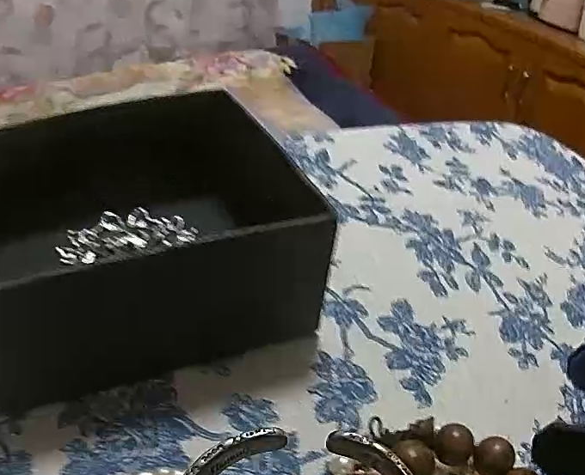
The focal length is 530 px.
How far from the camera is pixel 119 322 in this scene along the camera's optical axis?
0.162m

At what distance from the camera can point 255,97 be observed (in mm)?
1199

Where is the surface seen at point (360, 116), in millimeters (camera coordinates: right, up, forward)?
(150, 277, 1170)

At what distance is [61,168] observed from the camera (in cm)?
24.4

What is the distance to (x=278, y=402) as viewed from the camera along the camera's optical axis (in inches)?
7.13

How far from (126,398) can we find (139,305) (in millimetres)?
40

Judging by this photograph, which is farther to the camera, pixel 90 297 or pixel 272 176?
pixel 272 176

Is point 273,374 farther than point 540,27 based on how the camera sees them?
No

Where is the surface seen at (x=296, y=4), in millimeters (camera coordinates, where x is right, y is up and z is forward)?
(14, 1051, 2206)

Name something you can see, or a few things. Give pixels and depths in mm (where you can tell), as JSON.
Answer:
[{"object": "silver chain", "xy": [125, 235]}, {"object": "wooden bead bracelet", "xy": [473, 463]}, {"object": "black box", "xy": [146, 308], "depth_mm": 163}]

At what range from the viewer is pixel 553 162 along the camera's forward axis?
0.394 meters

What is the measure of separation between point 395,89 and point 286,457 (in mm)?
1864

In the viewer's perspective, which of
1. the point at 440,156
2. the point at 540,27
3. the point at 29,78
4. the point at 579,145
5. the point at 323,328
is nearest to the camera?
the point at 323,328

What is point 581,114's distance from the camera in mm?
1252

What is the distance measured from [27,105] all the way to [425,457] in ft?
4.146

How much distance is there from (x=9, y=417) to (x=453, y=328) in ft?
0.605

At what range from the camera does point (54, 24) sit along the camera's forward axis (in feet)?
5.769

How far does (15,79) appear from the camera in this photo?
179.0 cm
